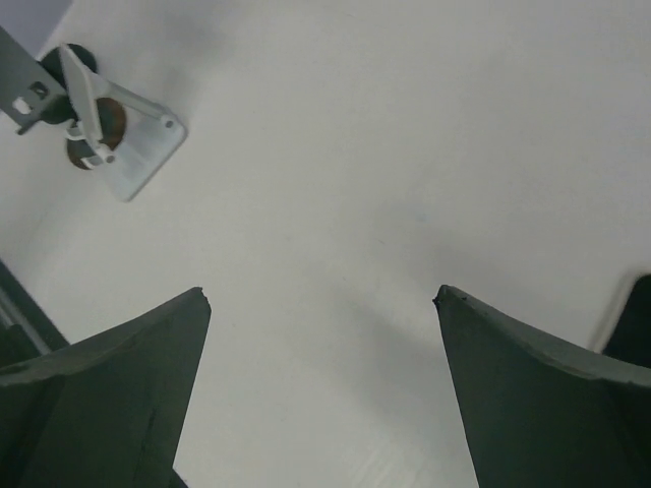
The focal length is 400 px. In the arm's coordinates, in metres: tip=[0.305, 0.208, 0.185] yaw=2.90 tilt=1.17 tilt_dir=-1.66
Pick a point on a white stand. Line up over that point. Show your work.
White stand: pixel (127, 167)
Spot straight below the gripper: (401, 326)
Offset right in the image ≈ -0.302 m
Offset up in the image ≈ 0.186 m
Image right, in the arm's axes = (cos(yaw), sin(yaw)) = (cos(2.90), sin(2.90)) = (-0.971, 0.239)
Image up, in the arm's axes = (-sin(yaw), cos(yaw)) = (-0.239, -0.971)
Move = offset right * image right + offset up * image up = -0.302 * (-0.971, 0.239) + 0.186 * (-0.239, -0.971) = (0.249, -0.253) m
New position = tip + move = (0.305, 0.208) + (0.249, -0.253) = (0.554, -0.045) m
Distance to move = sqrt(0.249^2 + (-0.253)^2) = 0.355 m
Lined up before the move (within 0.02 m)? 0.355 >= 0.02, so no
